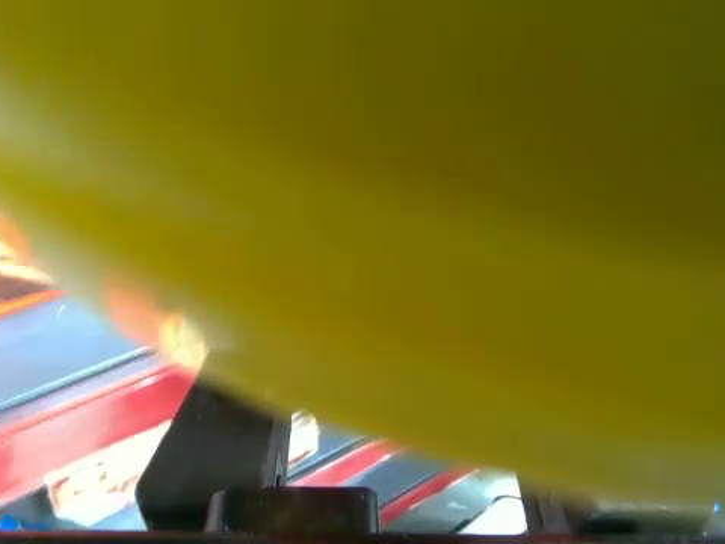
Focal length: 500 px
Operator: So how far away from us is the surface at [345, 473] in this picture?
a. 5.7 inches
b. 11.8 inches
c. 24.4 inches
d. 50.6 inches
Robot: c
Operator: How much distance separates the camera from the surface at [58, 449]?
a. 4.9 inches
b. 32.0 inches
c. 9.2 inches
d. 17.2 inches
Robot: c
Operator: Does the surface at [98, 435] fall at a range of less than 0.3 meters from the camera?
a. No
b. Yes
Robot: b
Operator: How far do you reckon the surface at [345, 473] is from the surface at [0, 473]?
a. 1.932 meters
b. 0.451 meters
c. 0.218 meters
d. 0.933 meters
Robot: b
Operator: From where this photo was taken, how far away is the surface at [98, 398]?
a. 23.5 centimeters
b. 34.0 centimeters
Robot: a
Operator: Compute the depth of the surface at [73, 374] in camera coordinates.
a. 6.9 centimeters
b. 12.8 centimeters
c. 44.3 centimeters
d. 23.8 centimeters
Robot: d
